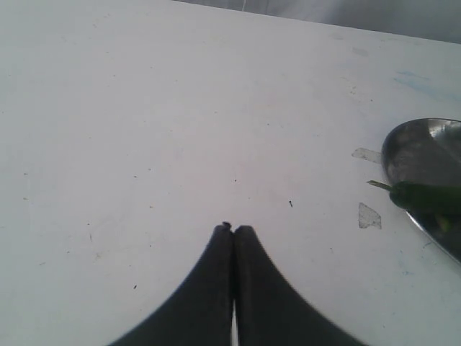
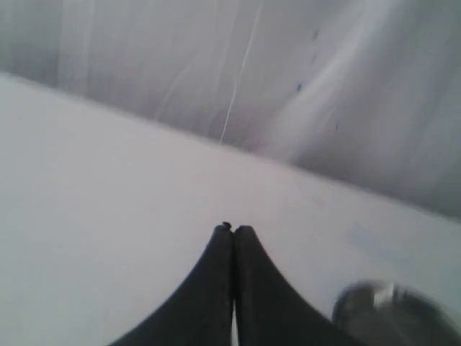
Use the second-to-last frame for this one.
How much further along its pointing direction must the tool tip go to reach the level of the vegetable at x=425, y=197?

Only counting the approach direction, the vegetable at x=425, y=197 is forward of the fingertip plane by 0.200 metres.

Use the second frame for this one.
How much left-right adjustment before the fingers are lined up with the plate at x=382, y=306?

Centering the tool tip on the plate at x=382, y=306 calls for a sideways translation of 0.201 metres to the right.

